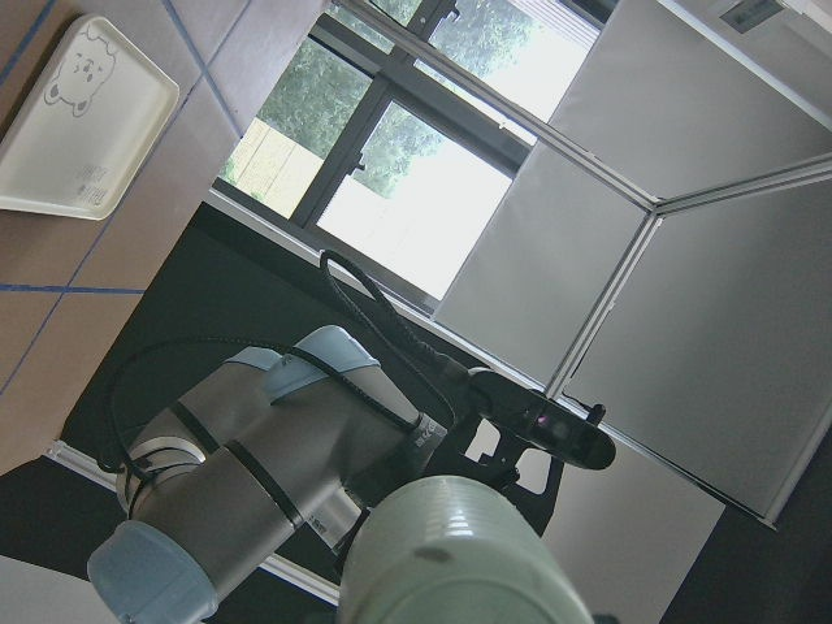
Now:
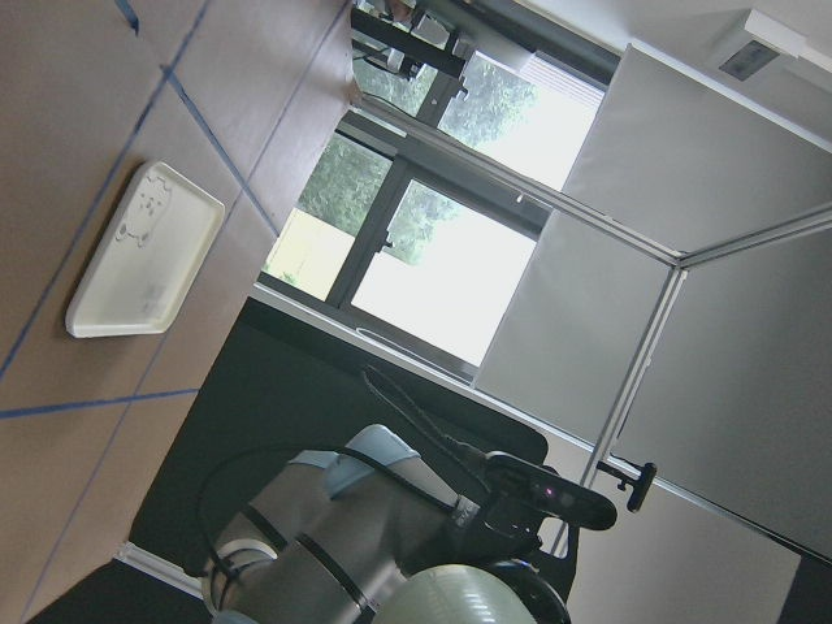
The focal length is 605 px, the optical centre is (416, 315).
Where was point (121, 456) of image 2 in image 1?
[54, 352]
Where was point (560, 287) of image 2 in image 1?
[531, 229]
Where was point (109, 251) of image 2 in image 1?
[37, 114]
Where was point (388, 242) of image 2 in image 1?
[360, 165]
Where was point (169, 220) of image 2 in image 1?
[112, 91]
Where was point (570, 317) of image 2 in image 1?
[537, 260]
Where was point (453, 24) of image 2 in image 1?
out of view
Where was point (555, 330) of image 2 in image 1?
[521, 272]
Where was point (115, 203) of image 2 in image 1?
[44, 56]
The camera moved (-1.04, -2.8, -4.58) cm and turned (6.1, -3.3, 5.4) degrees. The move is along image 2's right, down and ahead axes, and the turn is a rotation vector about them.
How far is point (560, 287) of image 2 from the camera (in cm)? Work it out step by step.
Same point in image 1: (531, 229)
Lens distortion: small
With the camera's turn undone = (531, 229) rotated by (-6.1, 3.3, -5.4) degrees = (560, 281)
Shift in y = 281 - 287 = -6 px, too small to triangulate
Estimated depth ≈ 270.7 cm
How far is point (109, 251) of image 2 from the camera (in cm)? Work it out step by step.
Same point in image 1: (37, 114)
Lens distortion: small
With the camera's turn undone = (37, 114) rotated by (-6.1, 3.3, -5.4) degrees = (80, 221)
Shift in y = 221 - 251 = -30 px
Pixels from centre = 221 - 315 = -94 px
Depth = (focal length · move down - pixels from centre · move ahead) / shift = (605 · (-2.8) - (-94) · (-4.58)) / (-30) = (-1694 - 430.52) / (-30) = -2124.52 / (-30) = 70.8 cm
